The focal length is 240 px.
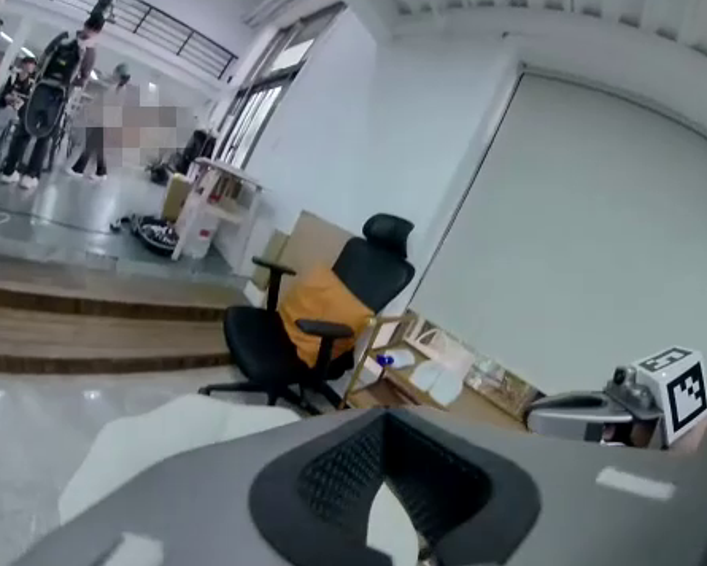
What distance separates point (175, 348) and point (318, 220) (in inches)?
46.84

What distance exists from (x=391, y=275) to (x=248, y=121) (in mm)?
4434

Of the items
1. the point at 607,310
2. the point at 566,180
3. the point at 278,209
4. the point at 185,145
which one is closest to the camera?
the point at 607,310

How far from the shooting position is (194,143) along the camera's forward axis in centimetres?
410.8

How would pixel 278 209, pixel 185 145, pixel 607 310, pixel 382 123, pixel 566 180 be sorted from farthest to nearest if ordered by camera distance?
pixel 185 145
pixel 278 209
pixel 382 123
pixel 566 180
pixel 607 310

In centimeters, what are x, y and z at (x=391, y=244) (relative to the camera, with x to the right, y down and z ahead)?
(18.9, -19.8, 118.5)

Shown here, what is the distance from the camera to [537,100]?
3.420ft

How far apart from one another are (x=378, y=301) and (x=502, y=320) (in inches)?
26.30

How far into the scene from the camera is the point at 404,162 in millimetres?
1344

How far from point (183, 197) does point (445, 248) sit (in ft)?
8.335

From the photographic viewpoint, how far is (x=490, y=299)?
1.145 m

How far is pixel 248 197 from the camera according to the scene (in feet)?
6.807

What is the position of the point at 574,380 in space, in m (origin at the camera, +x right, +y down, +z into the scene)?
(1.061, 0.482, 0.823)

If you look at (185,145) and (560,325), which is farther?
(185,145)

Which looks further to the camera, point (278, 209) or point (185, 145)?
point (185, 145)

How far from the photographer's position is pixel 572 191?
920 millimetres

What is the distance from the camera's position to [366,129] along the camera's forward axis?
61.96 inches

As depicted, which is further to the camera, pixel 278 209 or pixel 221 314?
pixel 278 209

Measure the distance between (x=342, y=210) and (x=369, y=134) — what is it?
0.595 m

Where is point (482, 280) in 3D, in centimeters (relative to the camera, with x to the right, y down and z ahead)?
(69.6, -1.6, 118.3)

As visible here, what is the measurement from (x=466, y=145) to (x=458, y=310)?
92.8cm

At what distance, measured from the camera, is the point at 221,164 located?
4.952ft

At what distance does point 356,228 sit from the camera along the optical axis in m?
1.485
